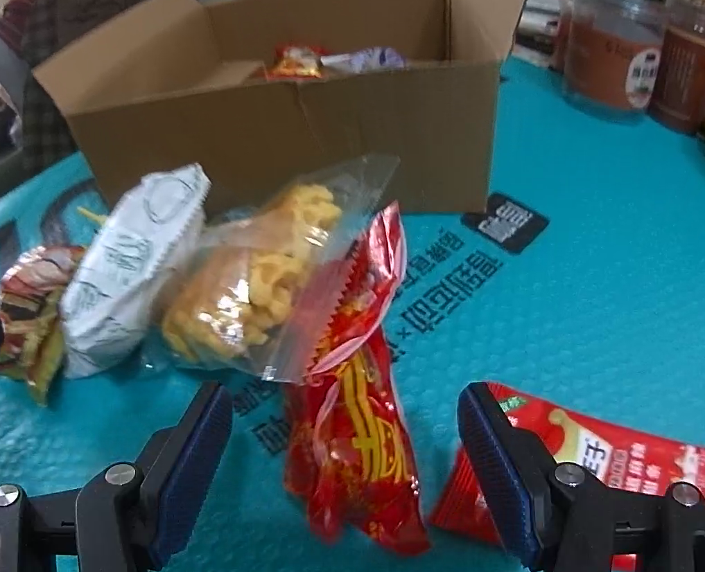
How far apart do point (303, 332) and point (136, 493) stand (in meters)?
0.06

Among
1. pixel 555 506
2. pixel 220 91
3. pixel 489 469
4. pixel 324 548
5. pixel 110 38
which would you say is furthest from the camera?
pixel 110 38

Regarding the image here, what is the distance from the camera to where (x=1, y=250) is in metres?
0.25

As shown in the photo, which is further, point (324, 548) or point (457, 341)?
point (457, 341)

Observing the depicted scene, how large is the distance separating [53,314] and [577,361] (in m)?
0.24

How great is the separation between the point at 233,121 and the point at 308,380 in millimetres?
137

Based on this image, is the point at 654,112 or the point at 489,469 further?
the point at 654,112

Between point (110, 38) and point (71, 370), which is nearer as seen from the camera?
point (71, 370)

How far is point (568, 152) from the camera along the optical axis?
0.26 m

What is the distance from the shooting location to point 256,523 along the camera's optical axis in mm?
133

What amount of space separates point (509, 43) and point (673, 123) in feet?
0.81

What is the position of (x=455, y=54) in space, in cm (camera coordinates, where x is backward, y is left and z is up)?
(-29.9, -8.4, 18.5)

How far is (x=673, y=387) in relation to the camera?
5.62 inches

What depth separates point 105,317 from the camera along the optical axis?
12.4 centimetres

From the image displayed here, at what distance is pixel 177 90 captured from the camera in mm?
308

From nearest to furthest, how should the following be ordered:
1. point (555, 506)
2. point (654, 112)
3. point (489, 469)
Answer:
point (555, 506) < point (489, 469) < point (654, 112)

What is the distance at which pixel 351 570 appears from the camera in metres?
0.12

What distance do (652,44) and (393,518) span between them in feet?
1.14

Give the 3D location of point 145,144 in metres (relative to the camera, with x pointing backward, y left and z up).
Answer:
(-0.197, 0.109, 0.074)

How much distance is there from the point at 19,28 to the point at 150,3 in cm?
56.3

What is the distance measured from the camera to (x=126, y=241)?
134 mm

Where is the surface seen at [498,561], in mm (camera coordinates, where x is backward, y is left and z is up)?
(-115, -49, -92)

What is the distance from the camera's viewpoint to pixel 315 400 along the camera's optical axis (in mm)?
99
